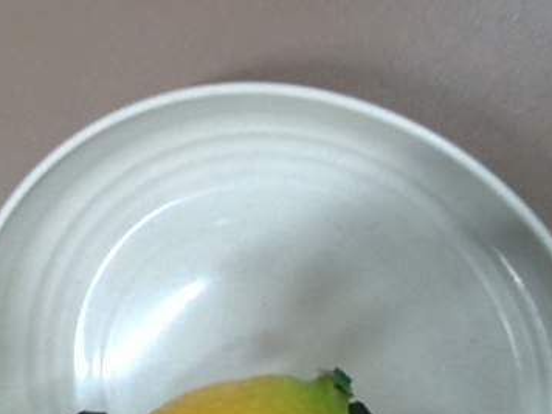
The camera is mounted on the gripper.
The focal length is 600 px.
**What's the distance to the pale plate near <290, 228> from the camera position? Give it in inches.**
It's roughly 7.2 in from the lens.

**what is distance of the spot at pixel <459, 69> to the camera
Give it in inches.**
About 7.0 in from the camera.

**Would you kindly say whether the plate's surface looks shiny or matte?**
Shiny, with bright reflections.

**How much distance separates the camera from the spot at pixel <211, 115>? Give it in inches.**
Maybe 6.8 in.

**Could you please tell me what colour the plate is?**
The plate is a pale greyish white.

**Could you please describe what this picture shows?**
A pale round plate with a raised rim rests on a brownish-grey surface, and part of a yellow, orange and green object with a dark green tip shows at the bottom edge.

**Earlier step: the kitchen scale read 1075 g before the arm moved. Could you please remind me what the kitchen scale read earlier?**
The kitchen scale read 1075 g.

